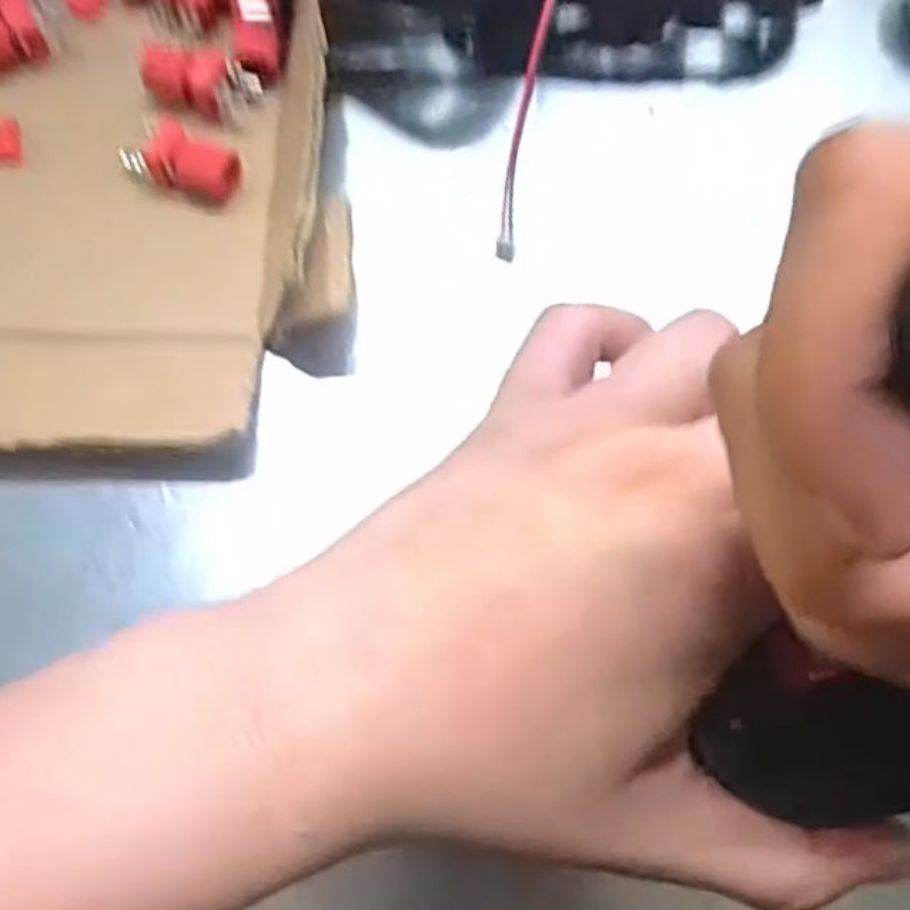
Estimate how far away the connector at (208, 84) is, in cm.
26.4
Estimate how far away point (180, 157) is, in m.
0.248
